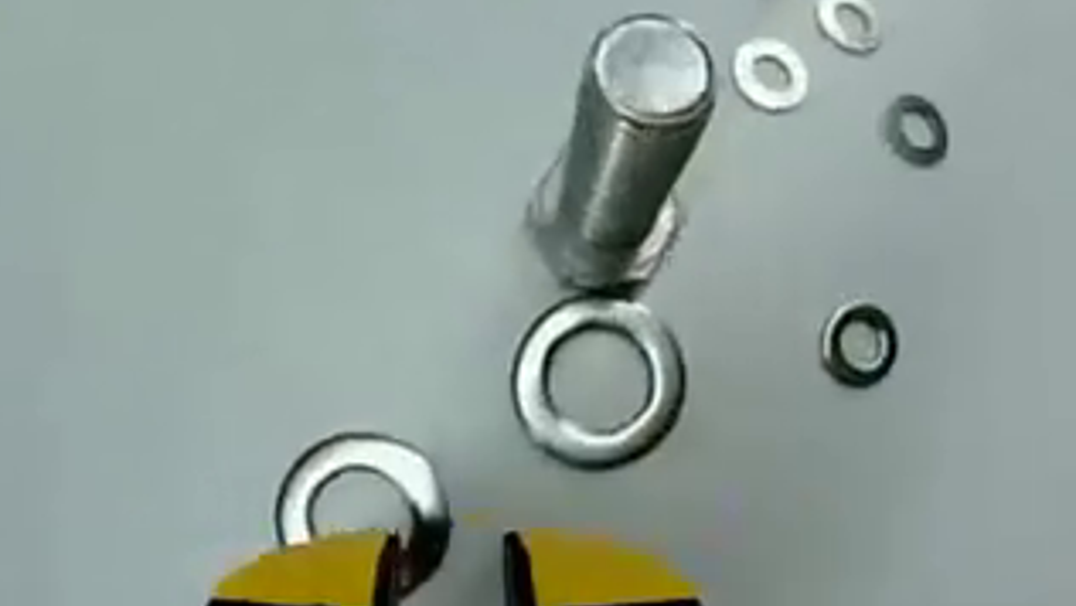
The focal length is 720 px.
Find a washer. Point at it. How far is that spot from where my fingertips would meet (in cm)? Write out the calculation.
Where the fingertips would meet: pixel (430, 492), depth ≈ 12.4 cm
Washer: pixel (587, 447), depth ≈ 14.0 cm
Ahead = object depth − fingertip depth = 14.0 − 12.4 = 1.6 cm
Right of the fingertips ≈ 3.2 cm
Down from the fingertips ≈ -0.3 cm
Straight-line distance = √(ahead² + right² + down²) = √(1.6² + 3.2² + (-0.3)²) = 3.6 cm
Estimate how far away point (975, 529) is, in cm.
12.3
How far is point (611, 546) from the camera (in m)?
0.10
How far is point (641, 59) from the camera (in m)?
0.09
